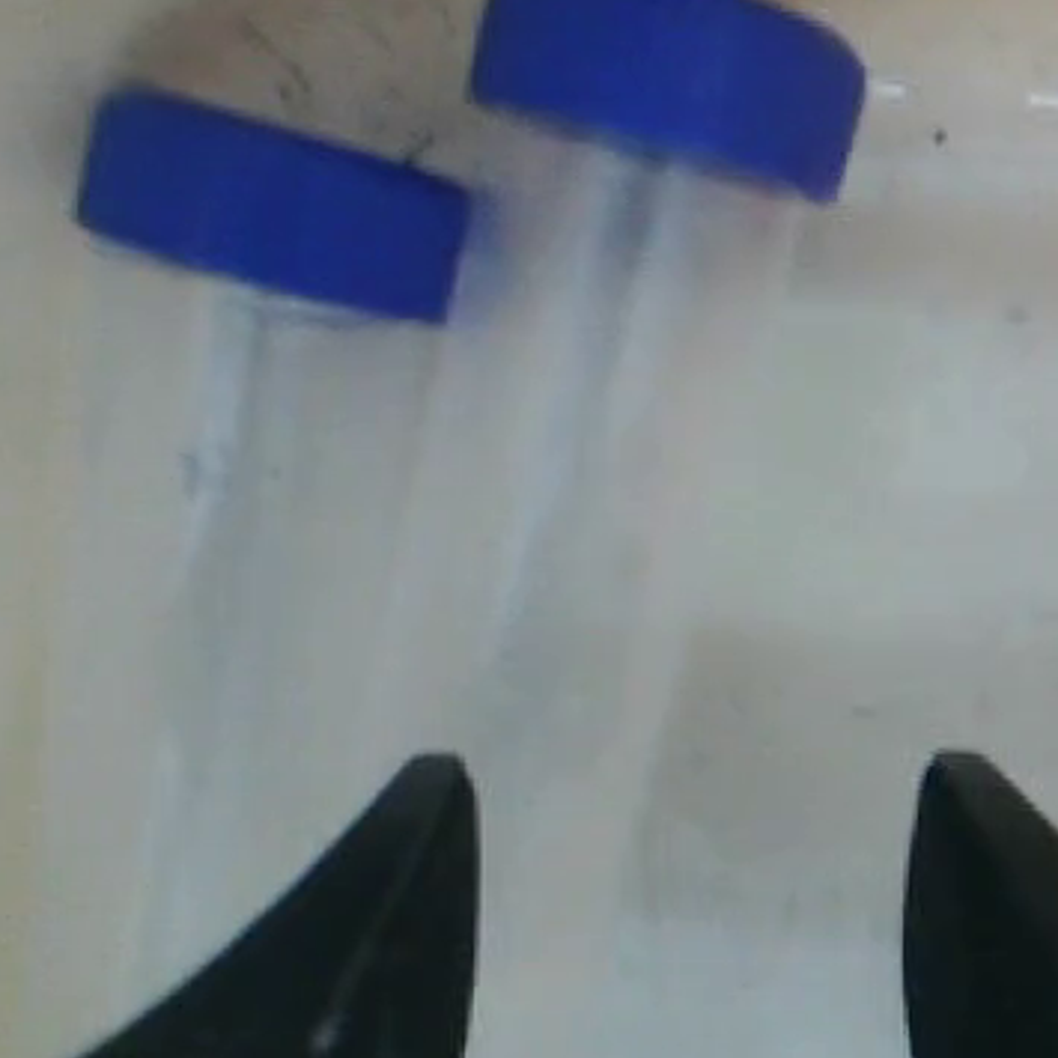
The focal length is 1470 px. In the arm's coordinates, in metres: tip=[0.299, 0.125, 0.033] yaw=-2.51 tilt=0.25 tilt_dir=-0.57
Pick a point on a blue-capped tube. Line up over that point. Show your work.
Blue-capped tube: pixel (606, 478)
Where the gripper would land: (723, 744)
Gap right in the image ≈ -0.013 m
Gap up in the image ≈ 0.027 m
Image right, in the arm's axes = (cos(yaw), sin(yaw)) = (cos(-2.51), sin(-2.51)) = (-0.807, -0.590)
Image up, in the arm's axes = (-sin(yaw), cos(yaw)) = (0.590, -0.807)
Move = gap right × image right + gap up × image up = -0.013 × (-0.807, -0.590) + 0.027 × (0.590, -0.807) = (0.026, -0.014) m
New position = tip + move = (0.299, 0.125) + (0.026, -0.014) = (0.325, 0.111) m
Distance to move = √(0.026² + (-0.014)²) = 0.030 m
Already lined up (within 0.02 m)? 0.030 ≥ 0.02, so no
